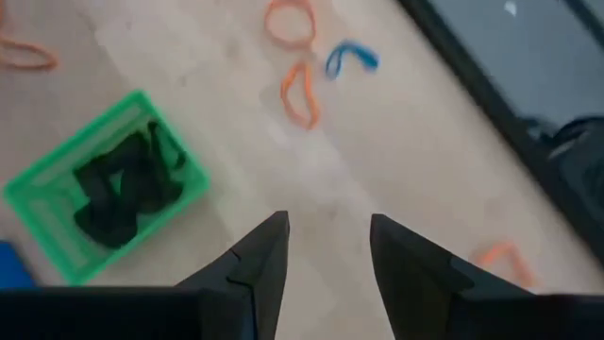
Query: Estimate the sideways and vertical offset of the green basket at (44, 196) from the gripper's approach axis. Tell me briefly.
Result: You'd move 10.2in left and 2.7in down.
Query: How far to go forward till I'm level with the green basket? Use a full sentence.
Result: Along where the gripper points, the separation between its tips and the green basket is 6.6in.
